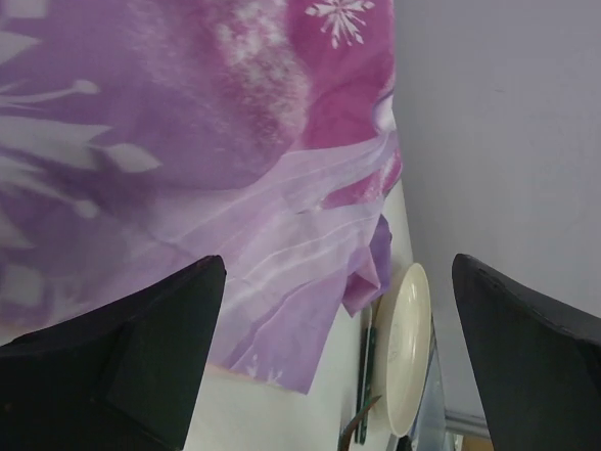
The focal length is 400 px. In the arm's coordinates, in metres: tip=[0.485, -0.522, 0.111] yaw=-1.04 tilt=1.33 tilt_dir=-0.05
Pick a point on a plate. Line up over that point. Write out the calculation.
Plate: pixel (403, 322)
Spot straight below the gripper: (188, 254)
Error right in the picture ≈ 0.393 m
Error up in the picture ≈ -0.104 m
Picture right, in the arm's axes = (cos(yaw), sin(yaw)) = (cos(-1.04), sin(-1.04)) = (0.506, -0.862)
Picture up, in the arm's axes = (-sin(yaw), cos(yaw)) = (0.862, 0.506)
Move = error right × picture right + error up × picture up = 0.393 × (0.506, -0.862) + (-0.104) × (0.862, 0.506) = (0.109, -0.391) m
Goal = tip + move = (0.485, -0.522) + (0.109, -0.391) = (0.594, -0.913) m
Distance to move = √(0.109² + (-0.391)²) = 0.406 m
Lined up already (within 0.02 m)? 0.406 ≥ 0.02, so no
